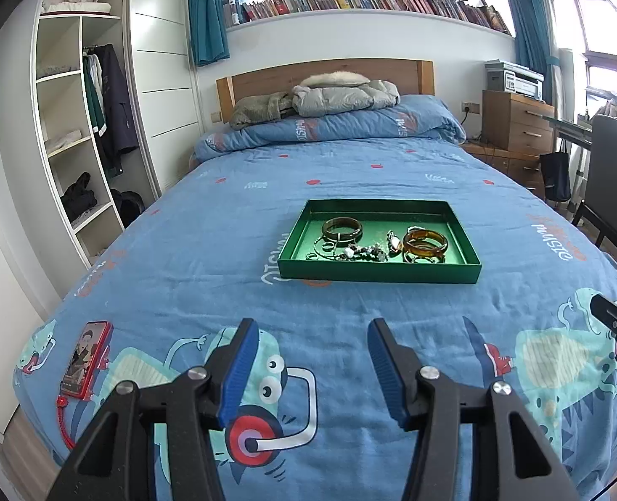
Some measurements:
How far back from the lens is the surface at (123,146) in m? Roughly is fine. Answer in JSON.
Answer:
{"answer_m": 1.0}
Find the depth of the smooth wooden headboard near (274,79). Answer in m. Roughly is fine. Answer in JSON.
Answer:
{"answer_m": 1.5}
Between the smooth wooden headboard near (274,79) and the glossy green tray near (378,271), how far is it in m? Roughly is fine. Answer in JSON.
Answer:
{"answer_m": 1.7}
